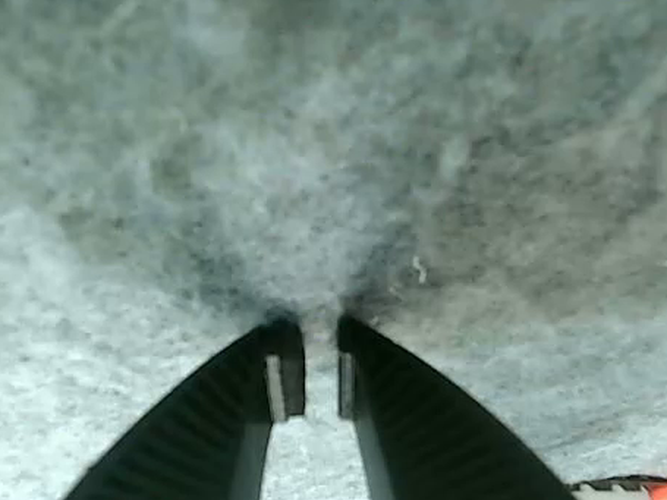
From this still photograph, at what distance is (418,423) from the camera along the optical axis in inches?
4.03

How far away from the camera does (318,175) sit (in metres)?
0.100

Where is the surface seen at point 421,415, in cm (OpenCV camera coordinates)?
(1.4, 2.6, 10.4)

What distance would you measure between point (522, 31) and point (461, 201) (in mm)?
34

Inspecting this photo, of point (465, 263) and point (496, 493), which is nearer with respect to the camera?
point (496, 493)

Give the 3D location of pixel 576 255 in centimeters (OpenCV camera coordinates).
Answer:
(4.8, 0.1, 12.8)

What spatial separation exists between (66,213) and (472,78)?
0.063 m

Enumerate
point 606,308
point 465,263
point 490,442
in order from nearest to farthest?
point 490,442 < point 465,263 < point 606,308

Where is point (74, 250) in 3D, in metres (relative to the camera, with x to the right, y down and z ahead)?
(-0.042, 0.000, 0.110)

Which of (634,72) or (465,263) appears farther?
(465,263)

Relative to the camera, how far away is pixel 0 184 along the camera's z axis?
9.6cm

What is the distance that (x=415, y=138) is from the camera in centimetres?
9.5

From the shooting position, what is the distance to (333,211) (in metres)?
0.108

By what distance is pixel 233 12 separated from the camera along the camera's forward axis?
0.076 m

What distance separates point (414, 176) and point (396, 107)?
16 millimetres

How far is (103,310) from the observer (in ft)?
0.418

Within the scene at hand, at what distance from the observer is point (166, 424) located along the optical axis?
103 mm

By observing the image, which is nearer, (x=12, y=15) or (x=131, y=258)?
(x=12, y=15)

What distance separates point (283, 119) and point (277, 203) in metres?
0.018

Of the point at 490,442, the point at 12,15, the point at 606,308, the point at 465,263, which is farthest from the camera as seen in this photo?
the point at 606,308

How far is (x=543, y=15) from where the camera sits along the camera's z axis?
79 mm

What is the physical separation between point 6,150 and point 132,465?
0.152ft

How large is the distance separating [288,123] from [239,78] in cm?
1.0
